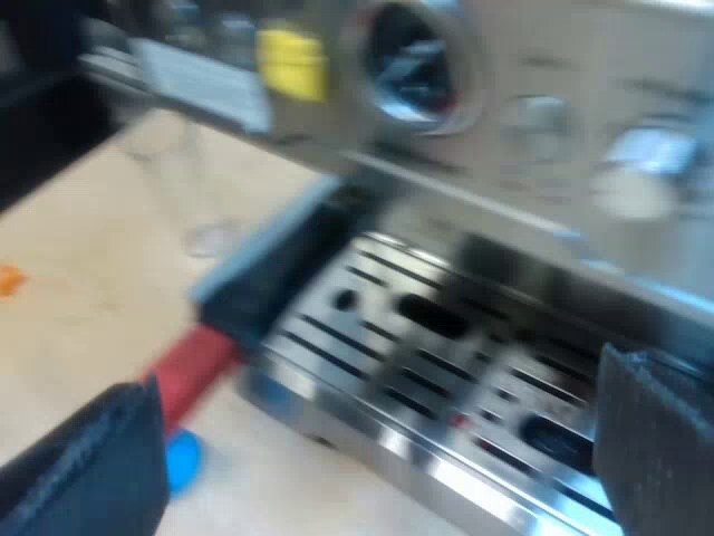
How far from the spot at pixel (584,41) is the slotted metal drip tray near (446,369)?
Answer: Somewhere around 0.254 meters.
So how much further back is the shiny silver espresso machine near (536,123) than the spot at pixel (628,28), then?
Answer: Just about 0.031 meters.
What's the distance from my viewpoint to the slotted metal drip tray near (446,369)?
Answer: Close to 0.392 meters.
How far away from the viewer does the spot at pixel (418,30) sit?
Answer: The camera is 0.191 meters from the spot at pixel (418,30).
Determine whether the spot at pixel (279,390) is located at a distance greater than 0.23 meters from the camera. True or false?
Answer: true
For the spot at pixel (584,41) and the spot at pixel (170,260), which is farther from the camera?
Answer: The spot at pixel (170,260).
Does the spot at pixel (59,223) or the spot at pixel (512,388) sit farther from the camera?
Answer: It's the spot at pixel (59,223).
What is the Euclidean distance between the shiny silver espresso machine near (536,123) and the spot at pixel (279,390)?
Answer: Estimated: 0.268 meters.
